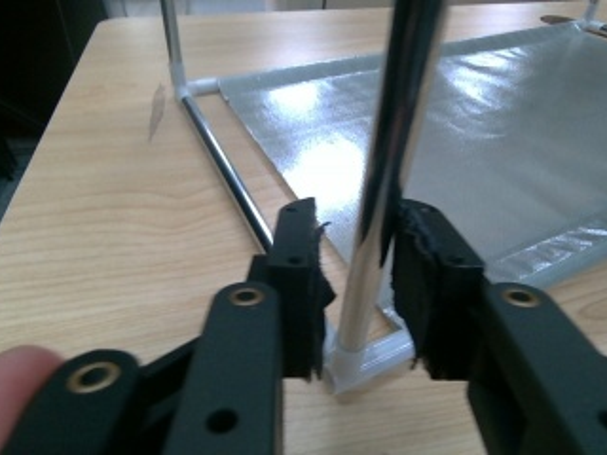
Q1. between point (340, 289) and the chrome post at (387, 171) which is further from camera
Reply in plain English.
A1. My answer is point (340, 289).

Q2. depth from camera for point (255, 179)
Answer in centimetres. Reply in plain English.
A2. Its depth is about 24.9 centimeters.

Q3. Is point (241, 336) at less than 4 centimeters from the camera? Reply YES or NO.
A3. NO

